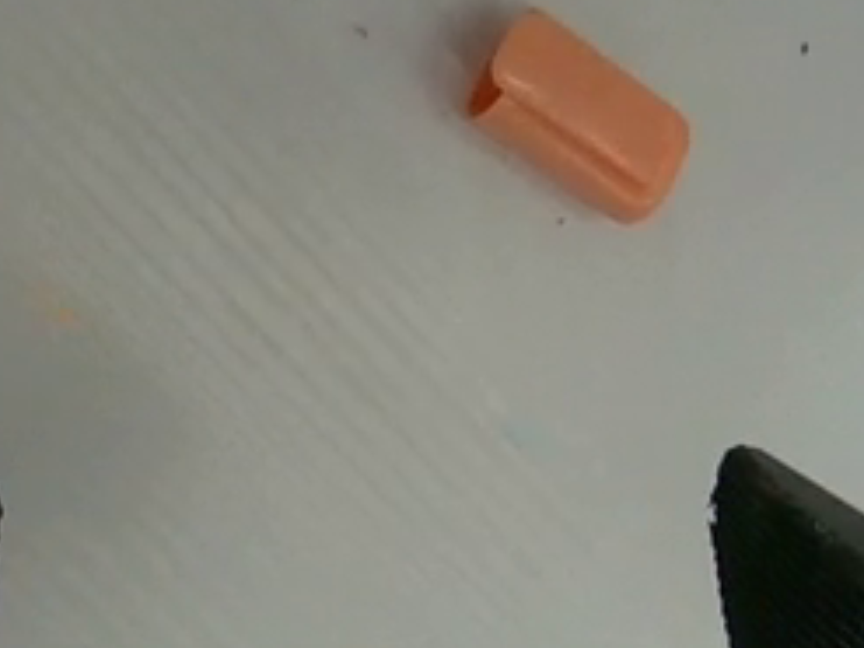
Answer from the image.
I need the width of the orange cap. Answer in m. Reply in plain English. The true width of the orange cap is 0.022 meters.
